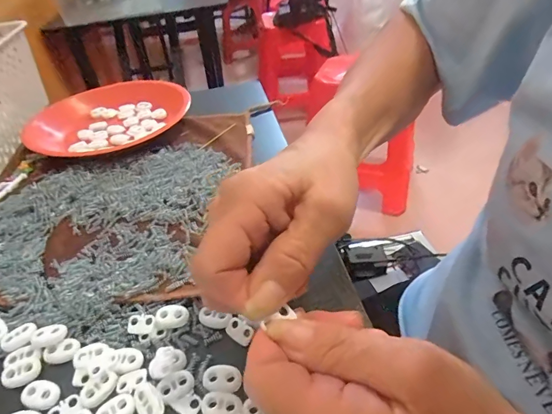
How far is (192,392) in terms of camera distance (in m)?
0.210

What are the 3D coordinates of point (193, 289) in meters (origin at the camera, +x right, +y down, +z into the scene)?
(-0.059, 0.058, 0.260)

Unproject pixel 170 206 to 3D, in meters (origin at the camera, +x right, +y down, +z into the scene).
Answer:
(-0.096, -0.001, 0.331)

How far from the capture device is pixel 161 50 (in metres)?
1.418

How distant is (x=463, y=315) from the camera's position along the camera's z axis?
0.988ft

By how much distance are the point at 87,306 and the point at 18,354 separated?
0.050m

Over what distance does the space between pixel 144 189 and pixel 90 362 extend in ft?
0.551

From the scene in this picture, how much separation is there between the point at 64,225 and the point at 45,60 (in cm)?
35.3

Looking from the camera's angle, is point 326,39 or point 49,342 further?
point 326,39

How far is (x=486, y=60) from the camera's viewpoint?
0.909 ft

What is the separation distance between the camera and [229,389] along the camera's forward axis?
8.23 inches

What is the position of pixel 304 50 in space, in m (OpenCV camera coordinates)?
(0.150, -0.859, 2.066)

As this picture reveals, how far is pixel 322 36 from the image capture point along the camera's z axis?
6.937ft

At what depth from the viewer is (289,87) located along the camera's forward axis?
7.079 ft

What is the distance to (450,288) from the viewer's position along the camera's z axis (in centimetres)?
32.3

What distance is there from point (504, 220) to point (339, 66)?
49.83 inches

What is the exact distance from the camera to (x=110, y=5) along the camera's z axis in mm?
1298

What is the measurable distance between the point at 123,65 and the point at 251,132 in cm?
97.8

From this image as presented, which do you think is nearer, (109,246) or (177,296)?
(177,296)

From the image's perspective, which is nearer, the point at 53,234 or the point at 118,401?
the point at 118,401

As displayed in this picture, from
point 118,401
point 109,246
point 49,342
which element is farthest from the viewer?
point 109,246

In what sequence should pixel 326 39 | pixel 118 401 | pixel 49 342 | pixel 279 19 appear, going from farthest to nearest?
pixel 326 39
pixel 279 19
pixel 49 342
pixel 118 401

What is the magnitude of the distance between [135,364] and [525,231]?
9.57 inches
